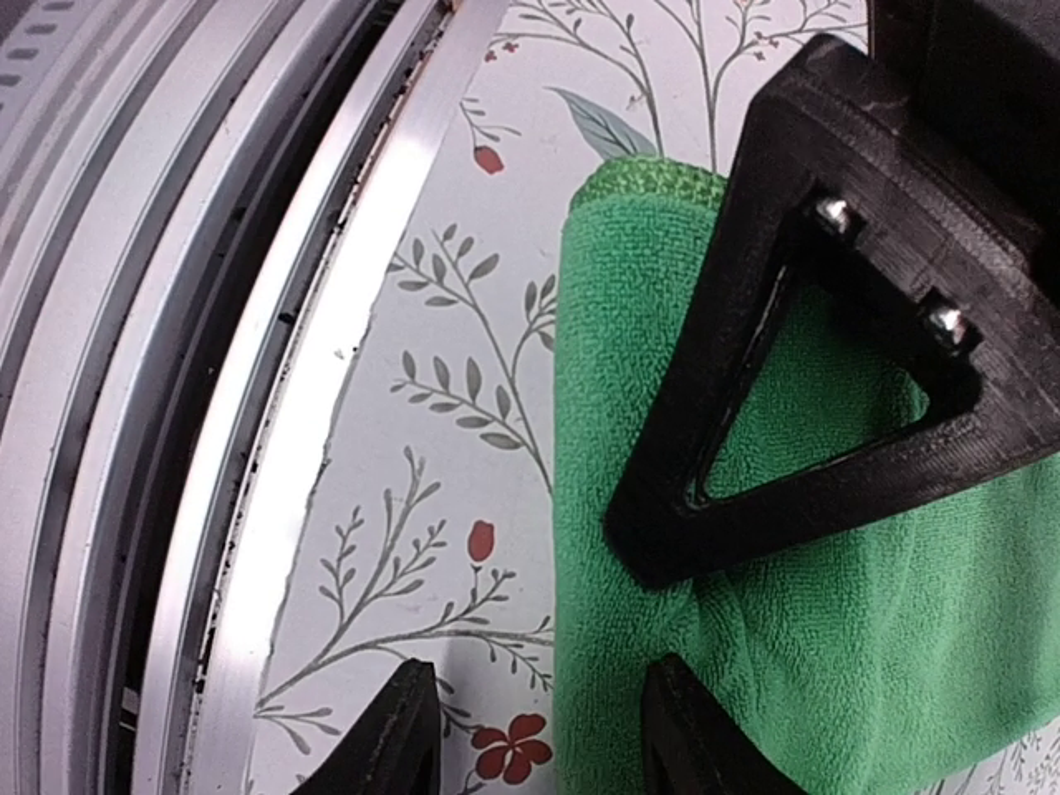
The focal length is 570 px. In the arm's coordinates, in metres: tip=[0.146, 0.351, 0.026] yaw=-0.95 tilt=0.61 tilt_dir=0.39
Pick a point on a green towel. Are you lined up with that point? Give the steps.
Green towel: pixel (828, 630)
Spot straight below the gripper: (525, 653)
Offset right in the image ~ 0.056 m
Offset up in the image ~ 0.004 m
Image right, in the arm's axes = (cos(yaw), sin(yaw)) = (cos(-0.95), sin(-0.95)) = (0.582, -0.813)
Image up, in the arm's axes = (-sin(yaw), cos(yaw)) = (0.813, 0.582)
Move = offset right * image right + offset up * image up = 0.056 * (0.582, -0.813) + 0.004 * (0.813, 0.582) = (0.036, -0.043) m
Goal = tip + move = (0.146, 0.351) + (0.036, -0.043) = (0.182, 0.308) m
Length of the move = sqrt(0.036**2 + (-0.043)**2) = 0.056 m
Lined up (within 0.02 m)? 0.056 >= 0.02, so no
